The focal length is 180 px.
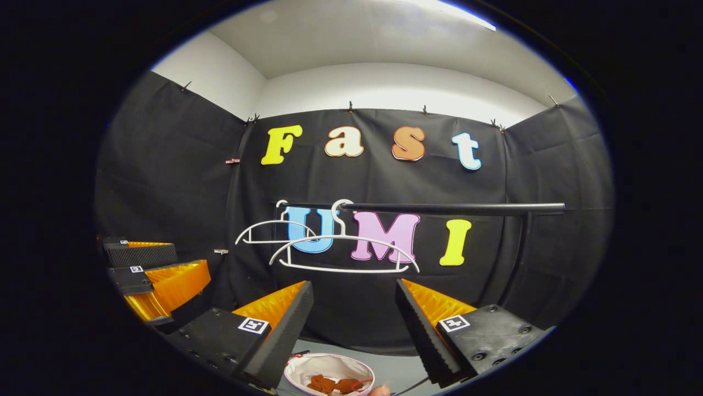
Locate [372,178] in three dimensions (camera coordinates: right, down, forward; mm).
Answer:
(111, -151, 968)

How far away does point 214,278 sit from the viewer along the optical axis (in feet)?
2.79

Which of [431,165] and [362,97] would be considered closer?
[431,165]

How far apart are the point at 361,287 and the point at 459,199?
801 mm

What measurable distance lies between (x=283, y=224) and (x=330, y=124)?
0.80 m

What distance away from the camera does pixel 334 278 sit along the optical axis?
0.91 m

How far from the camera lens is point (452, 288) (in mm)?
797

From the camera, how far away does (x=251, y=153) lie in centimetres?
108.6

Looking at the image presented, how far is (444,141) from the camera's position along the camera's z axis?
3.151ft

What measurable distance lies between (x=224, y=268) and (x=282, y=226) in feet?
1.97

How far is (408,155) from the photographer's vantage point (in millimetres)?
966

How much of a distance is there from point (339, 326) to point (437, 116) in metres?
1.76

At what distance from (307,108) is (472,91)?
67.08 inches

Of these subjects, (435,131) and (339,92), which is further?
(339,92)

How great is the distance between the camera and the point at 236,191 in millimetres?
1016

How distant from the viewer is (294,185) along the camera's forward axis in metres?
1.01

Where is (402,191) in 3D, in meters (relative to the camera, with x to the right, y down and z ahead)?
(0.272, -0.066, 0.934)

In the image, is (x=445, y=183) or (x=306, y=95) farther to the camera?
(x=306, y=95)

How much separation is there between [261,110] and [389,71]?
129.8 centimetres

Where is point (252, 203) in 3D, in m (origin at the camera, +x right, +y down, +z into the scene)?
(-0.649, 0.007, 1.009)

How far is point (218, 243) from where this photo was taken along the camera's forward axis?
91.0 centimetres
